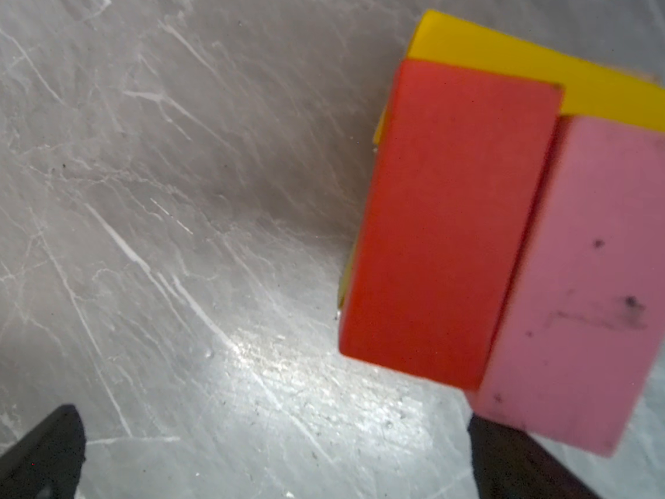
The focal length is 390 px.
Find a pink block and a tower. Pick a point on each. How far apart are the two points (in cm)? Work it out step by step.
Pink block: at (601, 280), depth ≈ 7.5 cm
Tower: at (484, 201), depth ≈ 7.6 cm
Difference in the image plane ≈ 2.6 cm
Depth difference = 7.6 − 7.5 = 0.1 cm
Distance = √(difference in the image plane² + depth difference²) = √(2.6² + 0.1²) = 2.6 cm
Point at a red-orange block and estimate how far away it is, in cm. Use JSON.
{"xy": [449, 274], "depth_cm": 8.0}
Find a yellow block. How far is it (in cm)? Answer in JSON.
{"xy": [578, 93], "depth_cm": 8.4}
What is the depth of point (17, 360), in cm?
16.1
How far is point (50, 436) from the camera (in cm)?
8.3
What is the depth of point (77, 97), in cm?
13.8
